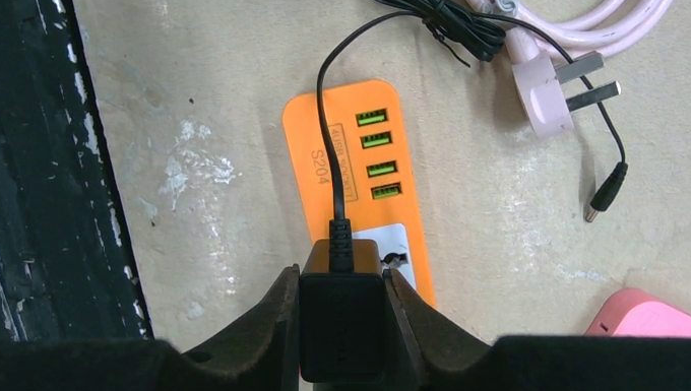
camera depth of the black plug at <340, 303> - 0.128 m
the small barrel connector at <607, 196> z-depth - 0.214 m
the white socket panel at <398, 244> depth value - 0.193 m
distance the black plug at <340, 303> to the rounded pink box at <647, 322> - 0.186 m
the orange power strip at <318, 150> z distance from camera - 0.183 m
